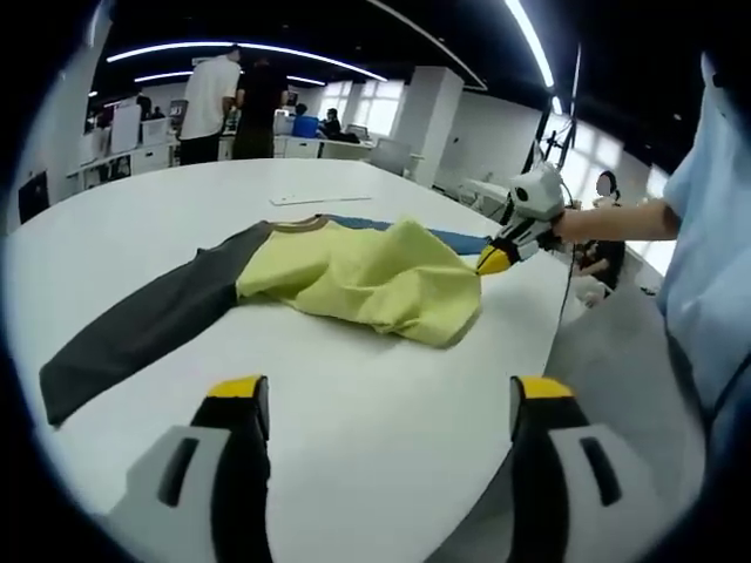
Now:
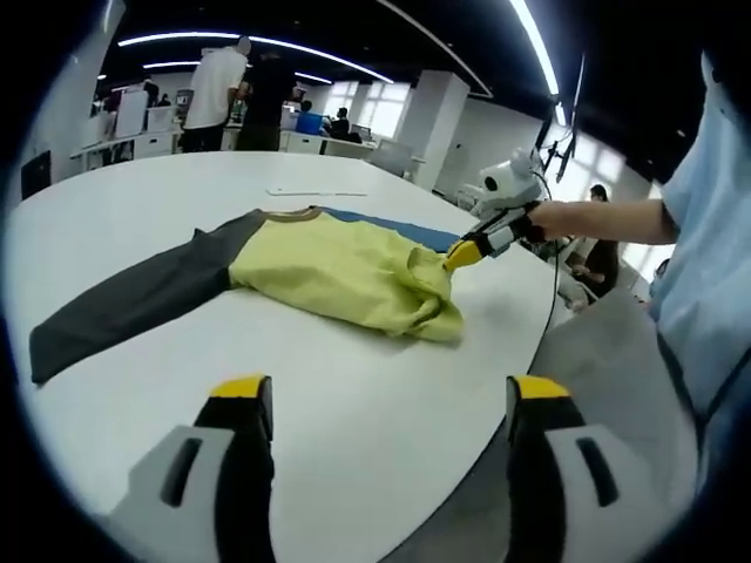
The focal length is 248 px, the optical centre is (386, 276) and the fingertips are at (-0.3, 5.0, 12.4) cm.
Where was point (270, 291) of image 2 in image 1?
[279, 302]
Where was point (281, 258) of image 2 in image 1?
[289, 269]
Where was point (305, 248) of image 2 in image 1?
[314, 257]
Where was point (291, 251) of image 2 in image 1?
[300, 261]
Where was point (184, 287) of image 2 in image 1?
[192, 308]
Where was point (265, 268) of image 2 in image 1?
[274, 280]
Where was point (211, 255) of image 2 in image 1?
[217, 272]
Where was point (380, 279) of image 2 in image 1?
[391, 284]
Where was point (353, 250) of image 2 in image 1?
[362, 257]
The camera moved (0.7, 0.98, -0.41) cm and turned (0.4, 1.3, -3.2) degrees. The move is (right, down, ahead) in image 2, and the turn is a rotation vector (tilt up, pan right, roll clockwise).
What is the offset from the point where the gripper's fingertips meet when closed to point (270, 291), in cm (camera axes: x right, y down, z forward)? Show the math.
In image 1: (279, 302)
Lens distortion: small
Without the rotation = (279, 302) rotated by (-0.4, -1.3, 3.2) degrees = (271, 298)
Disparity in y = 298 - 291 = 7 px, too small to triangulate
Estimated depth: about 24.4 cm
Right of the camera: about -12.4 cm
Down from the camera: about 1.7 cm
From the fingertips = (right, down, depth) - fingertips = (-12.4, 1.7, 24.4) - (-0.3, 5.0, 12.4) = (-12.1, -3.3, 12.0) cm
Between the fingers? no
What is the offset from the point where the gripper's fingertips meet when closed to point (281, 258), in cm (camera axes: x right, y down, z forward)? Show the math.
In image 1: (289, 269)
Lens distortion: small
Without the rotation = (289, 269) rotated by (-0.4, -1.3, 3.2) degrees = (283, 265)
Disparity in y = 265 - 258 = 7 px, too small to triangulate
Estimated depth: about 29.2 cm
Right of the camera: about -13.3 cm
Down from the camera: about -2.2 cm
From the fingertips = (right, down, depth) - fingertips = (-13.3, -2.2, 29.2) - (-0.3, 5.0, 12.4) = (-13.0, -7.2, 16.8) cm
Between the fingers? no
